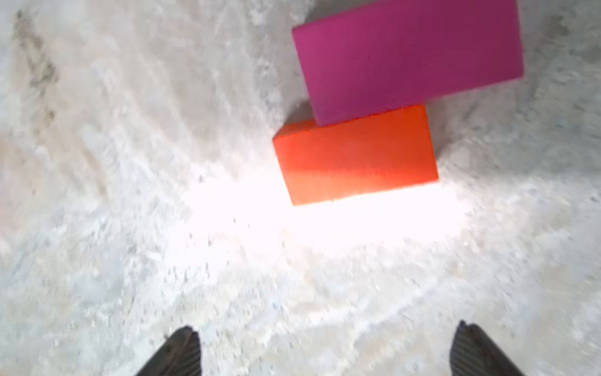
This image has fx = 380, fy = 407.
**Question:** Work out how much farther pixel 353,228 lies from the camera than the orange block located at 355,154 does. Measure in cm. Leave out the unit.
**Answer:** 2.9

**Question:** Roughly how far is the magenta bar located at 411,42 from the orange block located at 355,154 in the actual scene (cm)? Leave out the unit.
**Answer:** 3.6

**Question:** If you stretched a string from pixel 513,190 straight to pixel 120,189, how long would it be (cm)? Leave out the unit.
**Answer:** 15.5

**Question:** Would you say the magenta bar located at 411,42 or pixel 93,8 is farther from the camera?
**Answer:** pixel 93,8

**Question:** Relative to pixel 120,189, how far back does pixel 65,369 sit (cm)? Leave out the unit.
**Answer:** 5.4

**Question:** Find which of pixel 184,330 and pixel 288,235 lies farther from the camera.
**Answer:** pixel 288,235

